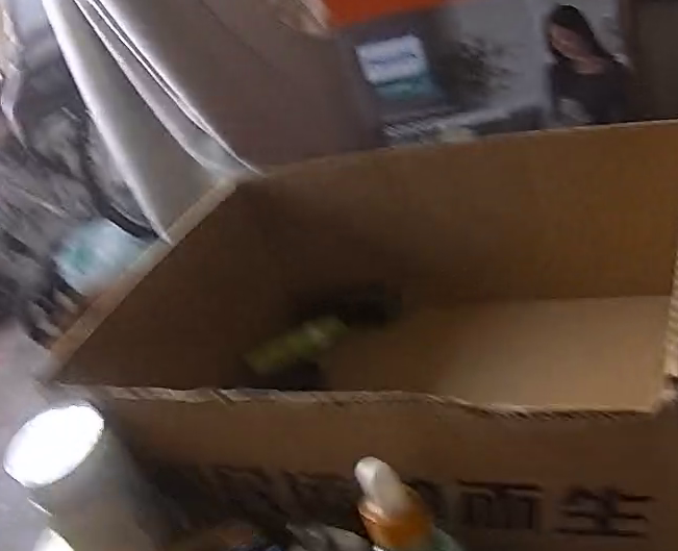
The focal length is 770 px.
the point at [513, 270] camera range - 49 cm
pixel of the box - [413, 449]
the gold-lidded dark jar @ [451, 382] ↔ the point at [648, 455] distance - No gold-lidded dark jar in this image
